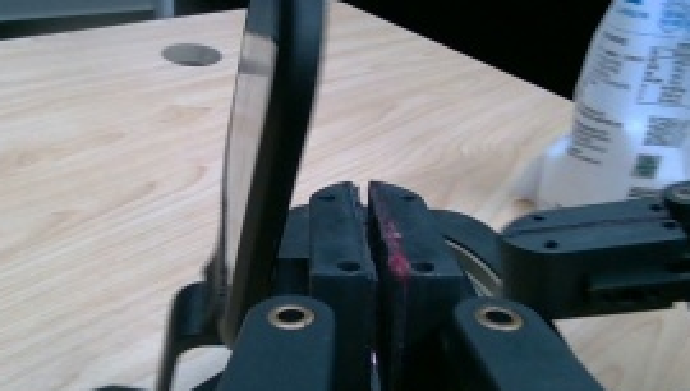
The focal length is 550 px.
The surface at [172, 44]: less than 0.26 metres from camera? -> No
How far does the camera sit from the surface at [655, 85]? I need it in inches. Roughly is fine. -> Depth: 11 inches.
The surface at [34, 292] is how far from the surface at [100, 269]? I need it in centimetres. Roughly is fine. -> Roughly 3 centimetres in a straight line.
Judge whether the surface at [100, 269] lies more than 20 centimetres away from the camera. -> Yes
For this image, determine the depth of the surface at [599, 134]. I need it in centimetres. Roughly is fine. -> Maybe 29 centimetres.
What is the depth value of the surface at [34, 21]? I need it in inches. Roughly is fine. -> The surface at [34, 21] sits about 58 inches away.
